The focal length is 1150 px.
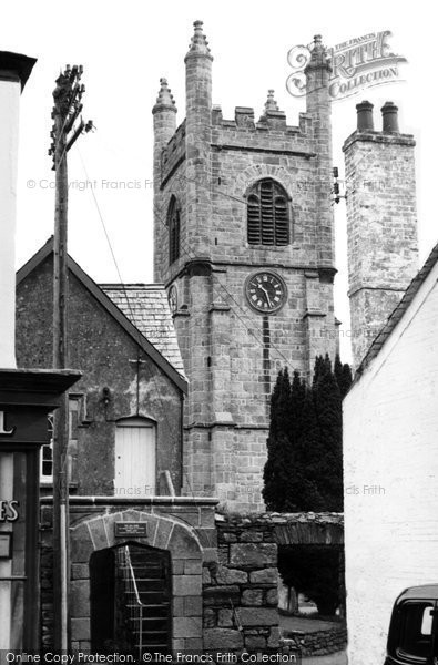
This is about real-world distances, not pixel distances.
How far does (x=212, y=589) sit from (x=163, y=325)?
7675 mm

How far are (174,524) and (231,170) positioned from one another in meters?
32.2

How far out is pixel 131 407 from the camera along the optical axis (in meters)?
22.7

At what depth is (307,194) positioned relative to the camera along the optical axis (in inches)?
1965

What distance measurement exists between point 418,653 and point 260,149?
40020mm

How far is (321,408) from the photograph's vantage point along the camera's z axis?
38719mm

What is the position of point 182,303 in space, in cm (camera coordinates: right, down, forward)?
(-150, -120, 4734)

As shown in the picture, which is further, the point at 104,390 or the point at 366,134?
the point at 366,134

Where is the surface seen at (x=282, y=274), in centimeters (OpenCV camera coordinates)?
(264, -244, 4831)

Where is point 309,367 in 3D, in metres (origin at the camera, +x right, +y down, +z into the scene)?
(3.70, 1.42, 47.03)

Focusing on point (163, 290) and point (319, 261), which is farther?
point (319, 261)

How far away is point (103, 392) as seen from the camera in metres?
22.6

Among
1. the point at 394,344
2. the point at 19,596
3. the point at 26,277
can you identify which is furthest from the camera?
the point at 26,277

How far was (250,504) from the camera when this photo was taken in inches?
1770

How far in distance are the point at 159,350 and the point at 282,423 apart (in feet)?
53.7

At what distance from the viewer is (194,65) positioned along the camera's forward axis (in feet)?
161

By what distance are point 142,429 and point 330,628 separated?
7480mm

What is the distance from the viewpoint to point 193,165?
159 ft

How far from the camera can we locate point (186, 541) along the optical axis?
18422 mm

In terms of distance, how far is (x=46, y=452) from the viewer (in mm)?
21156

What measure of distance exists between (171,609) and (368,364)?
4916 millimetres

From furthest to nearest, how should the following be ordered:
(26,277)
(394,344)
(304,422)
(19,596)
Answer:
1. (304,422)
2. (26,277)
3. (394,344)
4. (19,596)

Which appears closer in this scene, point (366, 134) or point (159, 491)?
point (159, 491)
